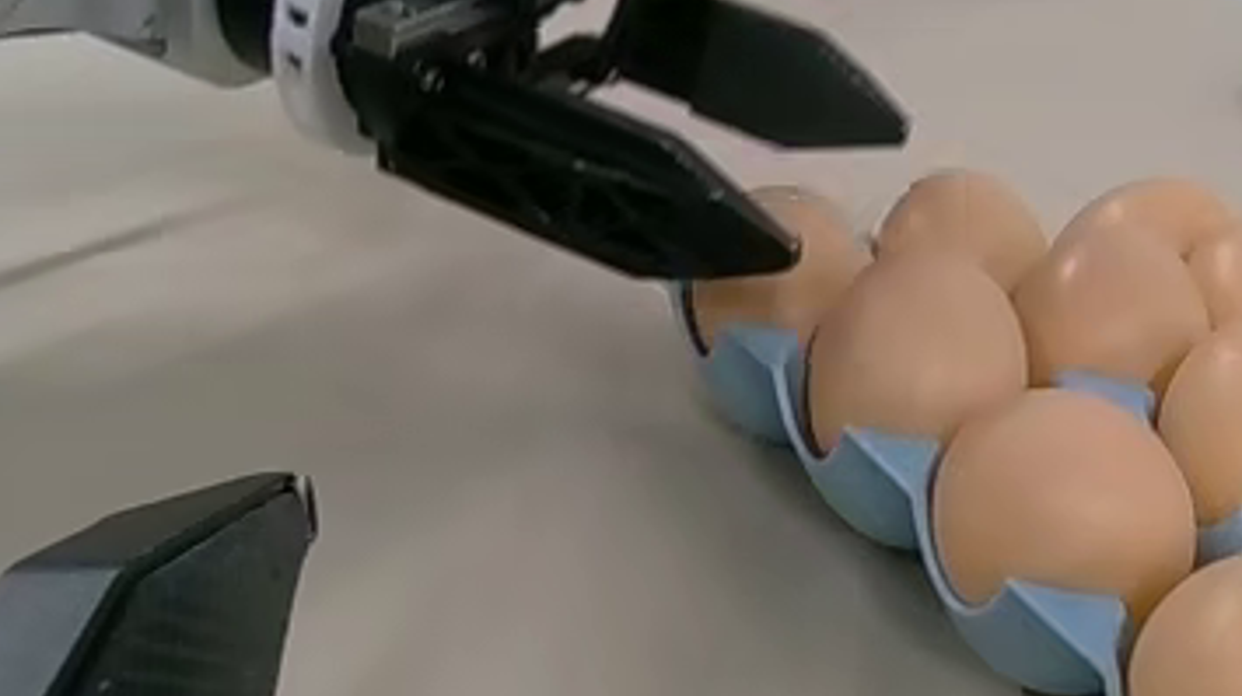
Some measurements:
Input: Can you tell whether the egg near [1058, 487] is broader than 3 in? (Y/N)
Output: N
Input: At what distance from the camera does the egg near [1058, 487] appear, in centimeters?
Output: Around 22.7 cm.
